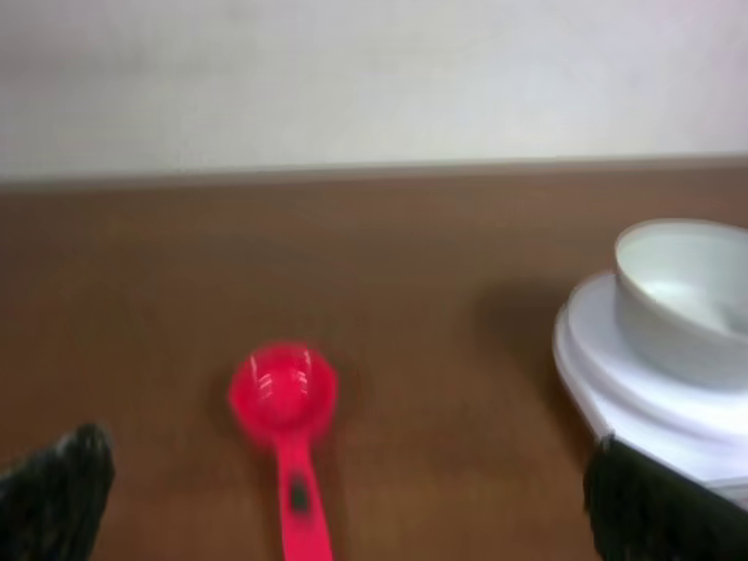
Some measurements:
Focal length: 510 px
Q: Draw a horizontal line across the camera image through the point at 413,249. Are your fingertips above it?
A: no
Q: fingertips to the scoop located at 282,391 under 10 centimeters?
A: no
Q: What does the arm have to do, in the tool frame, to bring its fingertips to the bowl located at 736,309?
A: right by 24.5 centimeters, down by 8.6 centimeters and forward by 21.3 centimeters
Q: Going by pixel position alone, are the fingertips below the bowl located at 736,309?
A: yes
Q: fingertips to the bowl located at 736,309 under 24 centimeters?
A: no
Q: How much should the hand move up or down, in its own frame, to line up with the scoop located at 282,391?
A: down by 13.1 centimeters
